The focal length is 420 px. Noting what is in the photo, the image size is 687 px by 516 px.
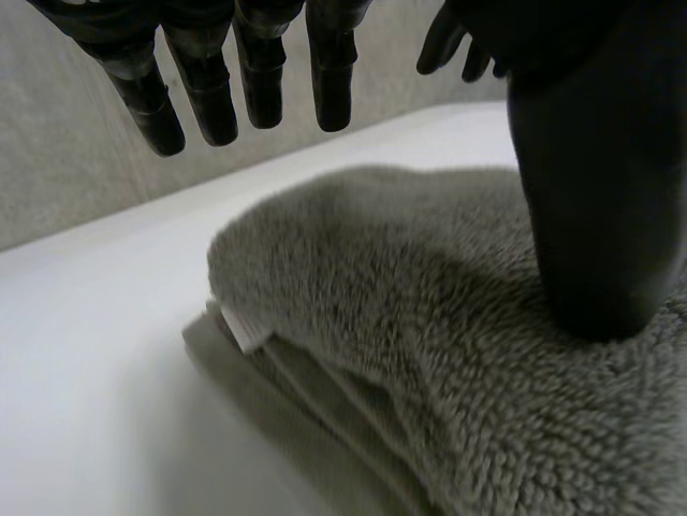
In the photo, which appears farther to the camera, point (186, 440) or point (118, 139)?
point (118, 139)

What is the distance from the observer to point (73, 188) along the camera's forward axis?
575mm

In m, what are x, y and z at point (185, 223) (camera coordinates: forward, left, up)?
(0.507, 0.192, 0.046)

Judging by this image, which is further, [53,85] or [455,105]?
[455,105]

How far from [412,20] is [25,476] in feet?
3.061

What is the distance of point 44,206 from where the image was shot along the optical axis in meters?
0.560

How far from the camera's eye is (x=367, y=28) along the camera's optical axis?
795 millimetres

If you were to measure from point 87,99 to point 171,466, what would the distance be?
54.8 cm

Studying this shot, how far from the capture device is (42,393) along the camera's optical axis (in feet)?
0.834

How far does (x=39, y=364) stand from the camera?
0.922 feet

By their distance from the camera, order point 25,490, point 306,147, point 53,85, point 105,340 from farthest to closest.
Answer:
point 306,147
point 53,85
point 105,340
point 25,490

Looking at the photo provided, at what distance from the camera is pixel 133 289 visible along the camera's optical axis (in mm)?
363

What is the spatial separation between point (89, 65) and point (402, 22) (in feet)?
1.904

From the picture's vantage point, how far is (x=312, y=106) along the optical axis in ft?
2.509

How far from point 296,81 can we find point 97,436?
66.0cm

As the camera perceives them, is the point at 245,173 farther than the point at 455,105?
No

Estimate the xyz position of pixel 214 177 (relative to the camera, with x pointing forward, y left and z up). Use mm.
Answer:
(685, 212, 136)

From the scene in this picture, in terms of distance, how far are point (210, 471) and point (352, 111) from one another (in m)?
0.748

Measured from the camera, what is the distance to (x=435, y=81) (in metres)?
0.933

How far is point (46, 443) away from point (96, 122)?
1.609 feet

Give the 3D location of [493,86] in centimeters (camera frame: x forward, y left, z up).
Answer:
(105.6, -37.5, 44.1)

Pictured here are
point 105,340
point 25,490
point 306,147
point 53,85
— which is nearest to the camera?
point 25,490

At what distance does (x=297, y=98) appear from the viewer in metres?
0.745
